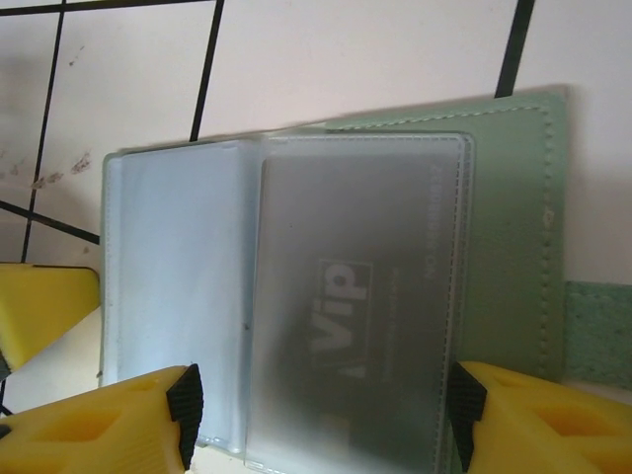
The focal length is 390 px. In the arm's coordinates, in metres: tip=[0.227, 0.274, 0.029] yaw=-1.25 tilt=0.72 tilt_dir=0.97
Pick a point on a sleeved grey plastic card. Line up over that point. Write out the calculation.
Sleeved grey plastic card: pixel (355, 297)
Going straight down, the gripper lands at: (347, 372)
Gap right in the image ≈ 0.003 m
Gap up in the image ≈ 0.020 m
Image right, in the arm's axes = (cos(yaw), sin(yaw)) = (cos(-1.25), sin(-1.25)) = (0.315, -0.949)
Image up, in the arm's axes = (-sin(yaw), cos(yaw)) = (0.949, 0.315)
Move = gap right × image right + gap up × image up = 0.003 × (0.315, -0.949) + 0.020 × (0.949, 0.315) = (0.020, 0.003) m
Goal = tip + move = (0.227, 0.274) + (0.020, 0.003) = (0.247, 0.277) m
Length of the move = √(0.020² + 0.003²) = 0.02022 m
Lined up before the move (within 0.02 m)? 0.02022 ≥ 0.02, so no
